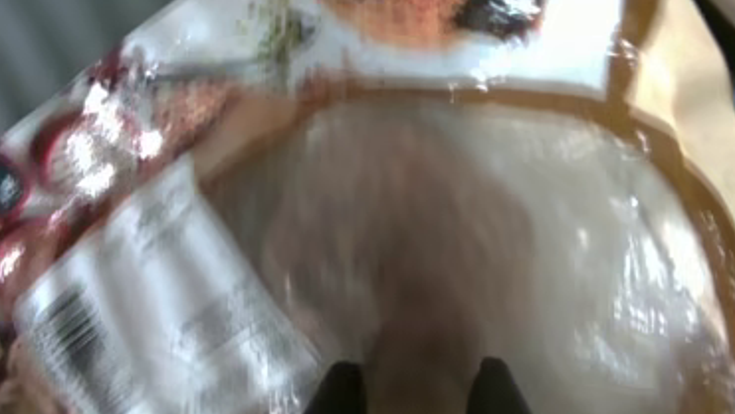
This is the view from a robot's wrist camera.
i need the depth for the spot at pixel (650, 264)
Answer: 10.7 centimeters
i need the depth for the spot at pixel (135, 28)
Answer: 12.3 centimeters
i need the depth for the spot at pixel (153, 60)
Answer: 11.9 centimeters
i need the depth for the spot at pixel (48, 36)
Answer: 12.5 centimeters
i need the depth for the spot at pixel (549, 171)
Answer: 10.8 centimeters
